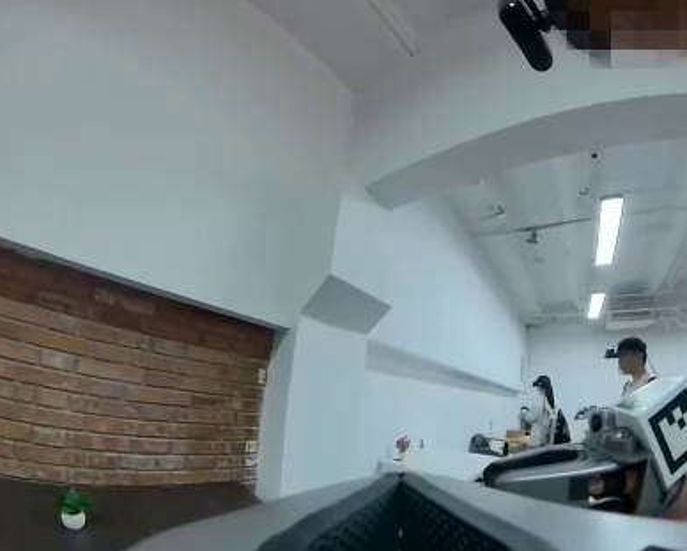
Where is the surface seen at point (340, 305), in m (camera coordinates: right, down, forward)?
(-0.013, 0.127, 1.146)

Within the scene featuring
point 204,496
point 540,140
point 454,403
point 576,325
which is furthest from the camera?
point 576,325

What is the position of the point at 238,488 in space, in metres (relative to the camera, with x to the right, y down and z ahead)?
(-0.441, 0.773, 0.801)

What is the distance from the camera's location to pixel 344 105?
1706mm

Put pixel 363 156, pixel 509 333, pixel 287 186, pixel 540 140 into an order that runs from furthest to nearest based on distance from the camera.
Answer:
pixel 509 333
pixel 363 156
pixel 287 186
pixel 540 140

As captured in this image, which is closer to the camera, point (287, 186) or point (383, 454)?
point (287, 186)

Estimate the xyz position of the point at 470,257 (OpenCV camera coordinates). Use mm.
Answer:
(1391, -242, 2807)

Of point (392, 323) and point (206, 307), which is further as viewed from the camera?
point (392, 323)

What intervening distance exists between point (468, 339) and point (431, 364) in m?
0.73

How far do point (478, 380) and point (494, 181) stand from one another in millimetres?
2092

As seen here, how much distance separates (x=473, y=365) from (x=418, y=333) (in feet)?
3.62

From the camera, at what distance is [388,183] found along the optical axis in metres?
1.27

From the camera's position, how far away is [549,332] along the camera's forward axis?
13.788ft

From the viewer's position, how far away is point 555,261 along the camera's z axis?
3.00 m

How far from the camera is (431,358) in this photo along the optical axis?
5.912ft

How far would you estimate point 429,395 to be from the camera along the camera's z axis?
6.540 ft

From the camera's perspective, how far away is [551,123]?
76.0cm

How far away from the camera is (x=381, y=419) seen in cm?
154.8

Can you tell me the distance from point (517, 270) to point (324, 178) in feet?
10.32

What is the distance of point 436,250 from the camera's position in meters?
2.23

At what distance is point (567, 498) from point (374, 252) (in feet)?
3.82

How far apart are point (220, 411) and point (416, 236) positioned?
1.72 metres
